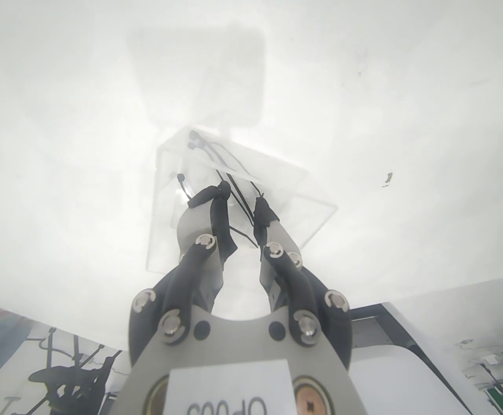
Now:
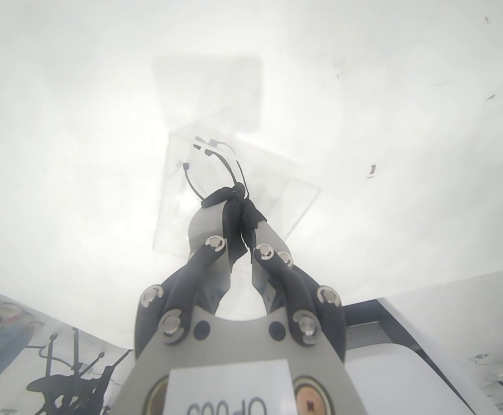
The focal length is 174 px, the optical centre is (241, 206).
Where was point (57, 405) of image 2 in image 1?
[60, 394]
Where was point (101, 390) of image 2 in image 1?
[103, 379]
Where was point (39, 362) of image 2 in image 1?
[39, 354]
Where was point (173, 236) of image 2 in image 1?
[169, 246]
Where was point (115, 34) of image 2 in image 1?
[88, 17]
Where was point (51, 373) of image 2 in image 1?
[52, 364]
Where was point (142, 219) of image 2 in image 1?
[133, 229]
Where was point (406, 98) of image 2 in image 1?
[434, 99]
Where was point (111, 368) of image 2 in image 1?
[112, 358]
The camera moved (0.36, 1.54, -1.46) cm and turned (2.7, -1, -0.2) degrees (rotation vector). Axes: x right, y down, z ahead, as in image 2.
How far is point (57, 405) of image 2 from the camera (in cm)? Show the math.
In image 1: (60, 394)
Lens distortion: small
With the camera's turn undone = (60, 394) rotated by (-2.7, 1, 0.2) degrees = (56, 408)
Parallax in y = 408 − 405 = 3 px, too small to triangulate
Depth by eye ≈ 157.1 cm
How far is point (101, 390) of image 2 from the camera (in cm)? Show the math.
In image 1: (103, 379)
Lens distortion: small
With the camera's turn undone = (103, 379) rotated by (-2.7, 1, 0.2) degrees = (101, 393)
Parallax in y = 393 − 390 = 3 px, too small to triangulate
Depth by eye ≈ 166.7 cm
